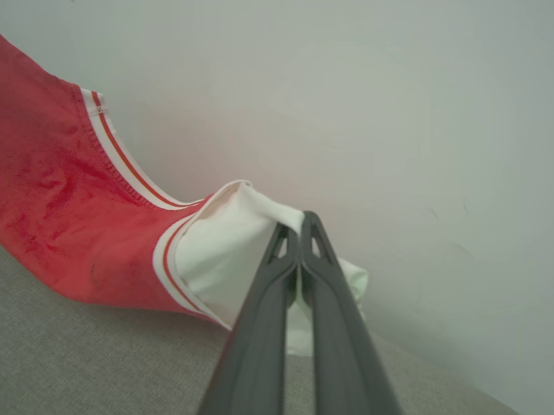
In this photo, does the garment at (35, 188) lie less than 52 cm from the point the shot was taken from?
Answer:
yes
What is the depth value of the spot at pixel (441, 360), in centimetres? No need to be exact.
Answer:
42 cm or so.
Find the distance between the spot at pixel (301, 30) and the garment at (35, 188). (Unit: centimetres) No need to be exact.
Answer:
Looks like 29 cm.
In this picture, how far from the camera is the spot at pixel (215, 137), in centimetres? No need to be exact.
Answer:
I'd say 40 cm.
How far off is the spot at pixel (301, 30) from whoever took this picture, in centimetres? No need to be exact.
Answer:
30 cm or so.
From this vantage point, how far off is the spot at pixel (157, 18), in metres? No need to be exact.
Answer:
Around 0.36 m.
